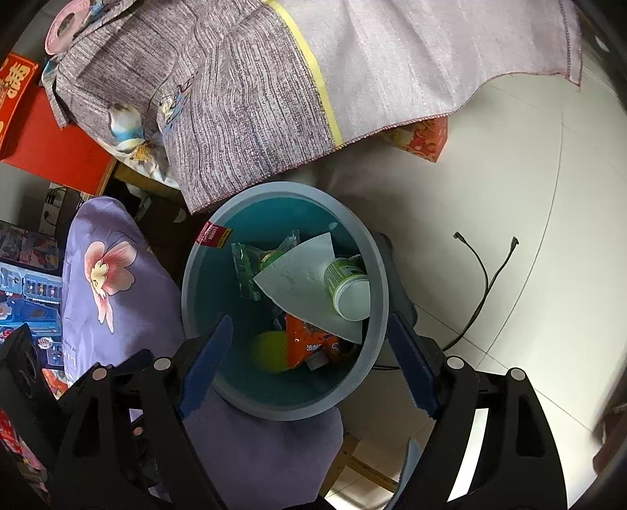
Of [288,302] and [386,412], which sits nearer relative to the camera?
[288,302]

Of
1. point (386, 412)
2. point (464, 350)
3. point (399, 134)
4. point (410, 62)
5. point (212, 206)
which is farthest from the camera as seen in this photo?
point (399, 134)

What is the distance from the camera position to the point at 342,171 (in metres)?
0.70

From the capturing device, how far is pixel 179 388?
0.204ft

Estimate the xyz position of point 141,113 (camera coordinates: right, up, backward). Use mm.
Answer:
(-335, 276, -330)

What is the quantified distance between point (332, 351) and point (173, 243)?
0.58m

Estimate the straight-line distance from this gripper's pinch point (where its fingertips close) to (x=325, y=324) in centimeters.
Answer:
12.6

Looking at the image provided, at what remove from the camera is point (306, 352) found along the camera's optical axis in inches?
9.73

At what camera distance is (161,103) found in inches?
12.64

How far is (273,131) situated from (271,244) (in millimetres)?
144

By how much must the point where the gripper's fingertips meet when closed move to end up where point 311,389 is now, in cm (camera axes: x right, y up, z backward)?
(0.0, -11.3, -10.4)

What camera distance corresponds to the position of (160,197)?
0.56 metres

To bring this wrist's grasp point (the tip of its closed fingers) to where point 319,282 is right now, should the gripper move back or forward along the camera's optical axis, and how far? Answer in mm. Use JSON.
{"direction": "forward", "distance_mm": 149}

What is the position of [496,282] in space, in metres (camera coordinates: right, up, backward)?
(0.448, -0.072, -0.449)

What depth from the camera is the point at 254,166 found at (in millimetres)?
249

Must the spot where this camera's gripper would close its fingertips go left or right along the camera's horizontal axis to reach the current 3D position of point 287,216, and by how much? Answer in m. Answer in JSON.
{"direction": "left", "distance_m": 0.027}

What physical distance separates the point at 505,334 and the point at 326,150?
0.57 meters

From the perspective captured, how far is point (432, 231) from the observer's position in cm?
55.1

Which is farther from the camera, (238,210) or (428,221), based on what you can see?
(428,221)

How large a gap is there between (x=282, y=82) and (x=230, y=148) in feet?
0.31

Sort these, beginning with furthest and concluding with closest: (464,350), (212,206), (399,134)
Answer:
(399,134) > (464,350) > (212,206)

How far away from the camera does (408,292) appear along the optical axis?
0.55 m

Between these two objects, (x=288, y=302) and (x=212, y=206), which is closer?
(x=288, y=302)

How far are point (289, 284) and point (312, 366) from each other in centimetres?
12.5

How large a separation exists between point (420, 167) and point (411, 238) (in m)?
0.21

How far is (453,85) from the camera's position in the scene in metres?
0.19

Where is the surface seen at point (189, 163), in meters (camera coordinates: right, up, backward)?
(-0.158, 0.116, -0.271)
